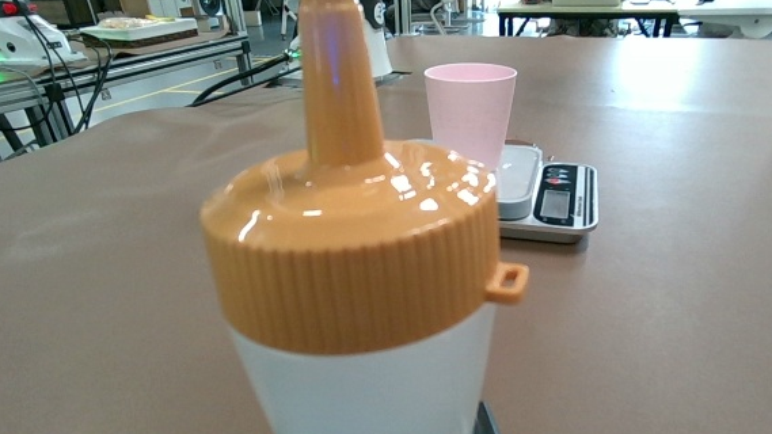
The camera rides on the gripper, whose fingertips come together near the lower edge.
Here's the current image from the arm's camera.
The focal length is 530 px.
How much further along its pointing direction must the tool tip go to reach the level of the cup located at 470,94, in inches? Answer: About 10.3 inches
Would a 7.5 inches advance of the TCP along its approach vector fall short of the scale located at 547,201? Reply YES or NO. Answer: YES
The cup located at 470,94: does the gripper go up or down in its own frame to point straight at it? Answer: Up
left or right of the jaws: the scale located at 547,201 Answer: Right
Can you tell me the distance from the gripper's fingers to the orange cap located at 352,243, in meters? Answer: About 0.097 meters
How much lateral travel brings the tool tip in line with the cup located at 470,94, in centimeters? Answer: Right 4.3 centimeters
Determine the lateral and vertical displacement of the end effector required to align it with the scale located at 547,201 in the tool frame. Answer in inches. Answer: Right 4.4 inches, up 2.3 inches
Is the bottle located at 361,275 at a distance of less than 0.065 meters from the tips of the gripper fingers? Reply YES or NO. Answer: NO
